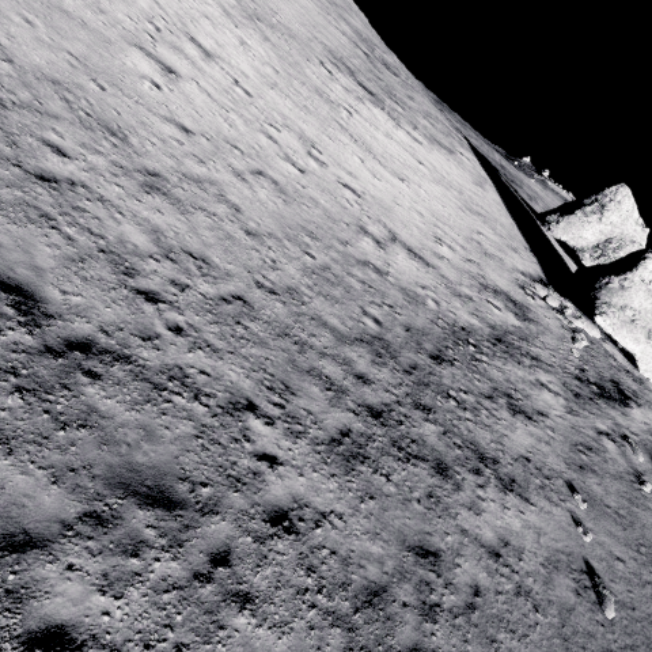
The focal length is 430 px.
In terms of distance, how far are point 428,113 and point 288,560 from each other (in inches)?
1356

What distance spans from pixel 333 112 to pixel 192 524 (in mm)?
20080

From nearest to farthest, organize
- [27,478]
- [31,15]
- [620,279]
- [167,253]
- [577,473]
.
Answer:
[27,478], [167,253], [31,15], [577,473], [620,279]

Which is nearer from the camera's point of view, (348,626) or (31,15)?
(348,626)

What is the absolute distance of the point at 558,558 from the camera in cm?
1203

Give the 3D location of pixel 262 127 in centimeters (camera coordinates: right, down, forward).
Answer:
(-244, -769, 1617)

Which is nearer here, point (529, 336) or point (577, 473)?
point (577, 473)

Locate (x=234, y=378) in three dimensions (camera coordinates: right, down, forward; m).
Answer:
(-1.94, 1.07, 9.15)

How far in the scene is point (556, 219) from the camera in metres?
36.3

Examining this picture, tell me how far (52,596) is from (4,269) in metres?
5.05

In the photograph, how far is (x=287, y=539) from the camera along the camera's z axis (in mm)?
7780

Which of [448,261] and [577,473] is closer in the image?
[577,473]

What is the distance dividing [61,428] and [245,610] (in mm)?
3789

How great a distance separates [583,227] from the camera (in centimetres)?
3511

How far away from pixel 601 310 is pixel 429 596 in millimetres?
20771

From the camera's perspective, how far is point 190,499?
23.1 ft

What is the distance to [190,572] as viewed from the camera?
6.41 m

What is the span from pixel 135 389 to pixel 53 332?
1.64 m

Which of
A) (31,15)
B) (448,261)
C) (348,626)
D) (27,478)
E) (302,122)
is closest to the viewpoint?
(27,478)

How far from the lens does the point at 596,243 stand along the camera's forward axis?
1376 inches

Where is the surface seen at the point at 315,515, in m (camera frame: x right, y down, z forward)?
(-0.21, 3.54, 8.46)

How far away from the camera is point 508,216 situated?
30.6 meters

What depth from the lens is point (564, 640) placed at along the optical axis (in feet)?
34.0
